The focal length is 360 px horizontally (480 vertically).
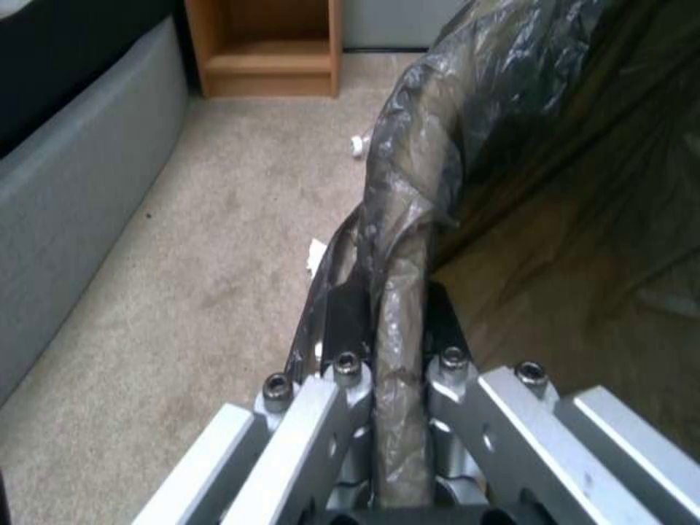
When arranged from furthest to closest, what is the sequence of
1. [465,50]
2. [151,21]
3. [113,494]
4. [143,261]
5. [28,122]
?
1. [151,21]
2. [143,261]
3. [28,122]
4. [113,494]
5. [465,50]

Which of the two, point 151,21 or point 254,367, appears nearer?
point 254,367

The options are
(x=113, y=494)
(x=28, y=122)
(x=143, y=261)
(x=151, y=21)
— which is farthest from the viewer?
(x=151, y=21)

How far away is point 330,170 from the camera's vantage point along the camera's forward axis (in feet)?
2.654

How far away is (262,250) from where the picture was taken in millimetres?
654

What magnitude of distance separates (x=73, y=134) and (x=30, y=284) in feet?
0.602

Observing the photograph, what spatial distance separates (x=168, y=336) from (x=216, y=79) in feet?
2.342

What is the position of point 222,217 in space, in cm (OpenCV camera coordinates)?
(-25.3, -7.3, 70.8)

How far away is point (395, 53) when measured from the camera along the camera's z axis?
1249mm

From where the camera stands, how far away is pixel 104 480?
42.5 centimetres

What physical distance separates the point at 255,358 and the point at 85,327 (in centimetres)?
26.7

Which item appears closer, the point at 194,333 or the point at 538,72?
the point at 538,72

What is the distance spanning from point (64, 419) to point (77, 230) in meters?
0.219

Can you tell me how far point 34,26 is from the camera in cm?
51.2

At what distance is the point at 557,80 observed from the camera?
119mm

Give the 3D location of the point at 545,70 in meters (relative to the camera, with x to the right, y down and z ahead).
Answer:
(0.062, -0.048, 0.117)

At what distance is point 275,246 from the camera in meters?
0.663

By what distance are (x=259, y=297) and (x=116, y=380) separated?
215mm

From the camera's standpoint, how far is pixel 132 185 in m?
0.692

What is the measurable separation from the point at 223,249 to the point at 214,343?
0.537ft

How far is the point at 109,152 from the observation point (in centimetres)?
62.5

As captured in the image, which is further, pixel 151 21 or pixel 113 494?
pixel 151 21

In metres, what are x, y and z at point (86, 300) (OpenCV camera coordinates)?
(-0.425, 0.039, 0.573)
